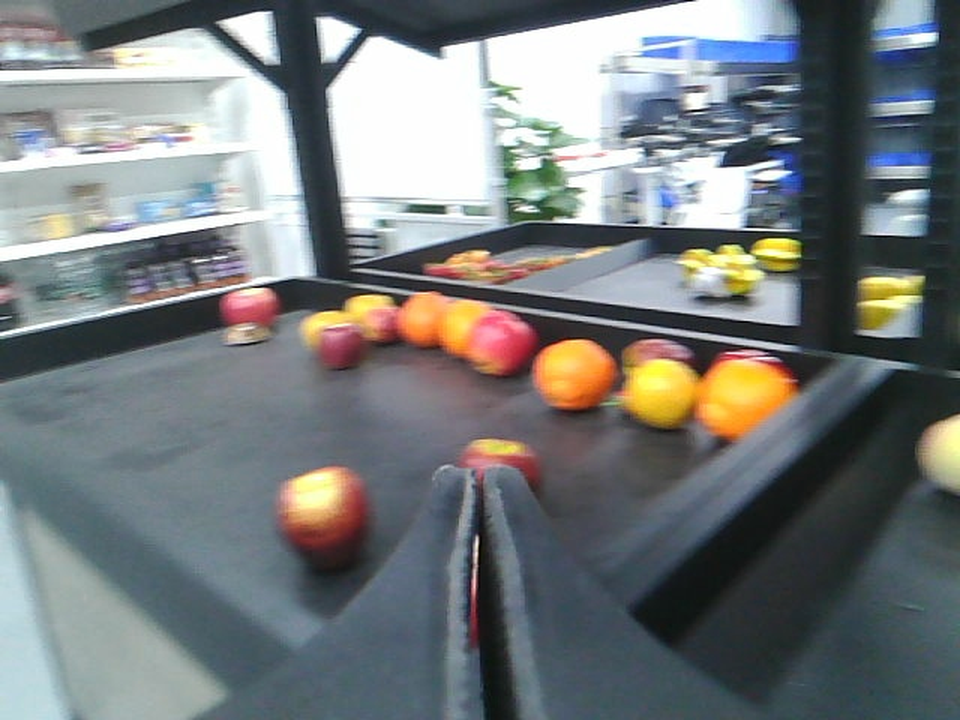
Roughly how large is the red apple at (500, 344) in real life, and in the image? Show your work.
Physical size ≈ 9.7 cm
Edge pixels: (481, 370), (520, 318)
Size in pixels = √((520 − 481)² + (370 − 318)²) = 65 px
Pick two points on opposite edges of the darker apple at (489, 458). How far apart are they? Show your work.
Physical size ≈ 7.1 cm
Edge pixels: (462, 453), (538, 469)
Size in pixels = √((538 − 462)² + (469 − 453)²) = 78 px
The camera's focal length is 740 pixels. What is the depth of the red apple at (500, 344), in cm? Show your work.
Distance from the camera = focal length × physical size / size in pixels = 740 × 9.7 / 65 = 110.4 cm
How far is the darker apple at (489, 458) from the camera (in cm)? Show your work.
Distance from the camera = focal length × physical size / size in pixels = 740 × 7.1 / 78 = 67.4 cm
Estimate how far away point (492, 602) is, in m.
0.095
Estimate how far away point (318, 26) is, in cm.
147.9
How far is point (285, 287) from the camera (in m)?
1.589
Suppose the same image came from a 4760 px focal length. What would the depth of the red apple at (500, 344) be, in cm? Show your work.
Distance from the camera = focal length × physical size / size in pixels = 4760 × 9.7 / 65 = 710.3 cm
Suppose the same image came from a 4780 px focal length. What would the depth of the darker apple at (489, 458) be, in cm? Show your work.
Distance from the camera = focal length × physical size / size in pixels = 4780 × 7.1 / 78 = 435.1 cm
